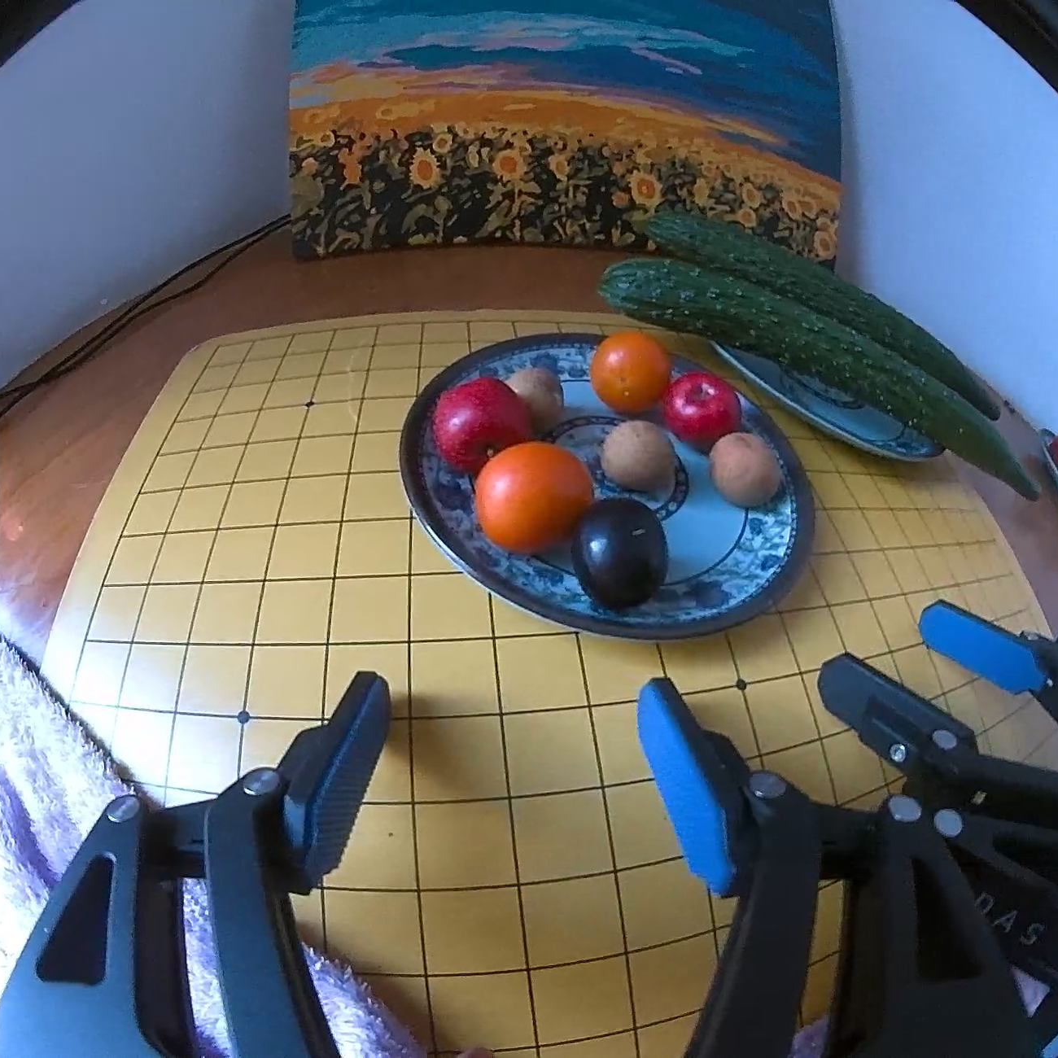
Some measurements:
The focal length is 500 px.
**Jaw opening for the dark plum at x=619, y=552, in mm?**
My estimate is 24 millimeters.

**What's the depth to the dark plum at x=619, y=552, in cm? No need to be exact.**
Roughly 12 centimeters.

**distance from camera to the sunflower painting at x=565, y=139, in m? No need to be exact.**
0.28 meters from the camera.

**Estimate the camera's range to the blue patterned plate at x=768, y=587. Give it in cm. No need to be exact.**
14 centimeters.

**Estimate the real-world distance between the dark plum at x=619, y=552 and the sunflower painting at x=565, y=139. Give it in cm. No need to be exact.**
It's about 35 centimeters.

